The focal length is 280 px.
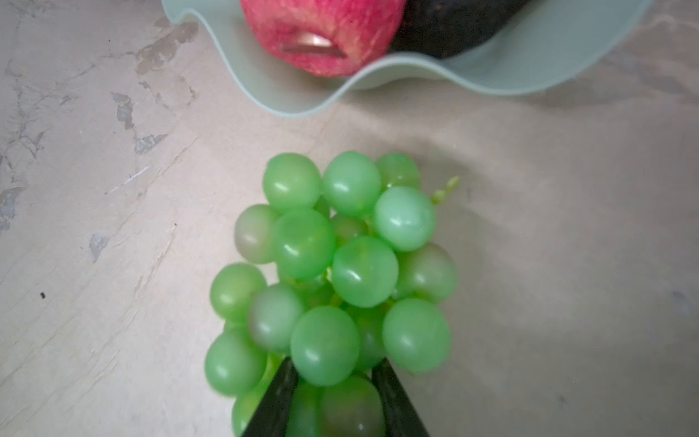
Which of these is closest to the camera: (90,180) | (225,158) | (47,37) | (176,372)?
(176,372)

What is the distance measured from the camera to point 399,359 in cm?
8.5

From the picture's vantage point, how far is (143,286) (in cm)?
16.2

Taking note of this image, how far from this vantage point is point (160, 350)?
0.491 ft

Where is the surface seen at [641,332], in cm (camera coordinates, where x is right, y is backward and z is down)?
(10.6, -10.8, 3.9)

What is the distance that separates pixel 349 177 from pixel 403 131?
66 millimetres

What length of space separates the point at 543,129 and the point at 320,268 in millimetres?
117

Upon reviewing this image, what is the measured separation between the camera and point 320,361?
0.074 meters

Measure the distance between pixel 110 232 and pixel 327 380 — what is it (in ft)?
0.611

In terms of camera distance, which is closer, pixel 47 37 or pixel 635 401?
pixel 635 401

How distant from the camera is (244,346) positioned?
8.8cm

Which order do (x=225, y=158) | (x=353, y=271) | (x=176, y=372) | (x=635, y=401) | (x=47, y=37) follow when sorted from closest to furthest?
(x=353, y=271) → (x=635, y=401) → (x=176, y=372) → (x=225, y=158) → (x=47, y=37)

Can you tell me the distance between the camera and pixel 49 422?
0.156 m

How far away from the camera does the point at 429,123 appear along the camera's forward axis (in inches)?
5.58

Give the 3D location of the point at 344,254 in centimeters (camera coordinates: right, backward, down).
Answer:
(-0.2, -8.5, 1.0)

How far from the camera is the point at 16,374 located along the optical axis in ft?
0.557

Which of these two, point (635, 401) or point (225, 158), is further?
point (225, 158)

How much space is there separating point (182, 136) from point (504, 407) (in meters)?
0.220

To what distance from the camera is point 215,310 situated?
0.098m

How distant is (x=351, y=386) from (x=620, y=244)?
0.380 ft

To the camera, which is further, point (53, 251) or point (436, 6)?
point (53, 251)

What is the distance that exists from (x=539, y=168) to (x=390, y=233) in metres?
0.083

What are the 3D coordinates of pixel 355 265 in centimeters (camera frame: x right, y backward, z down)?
(0.2, -8.2, 1.3)
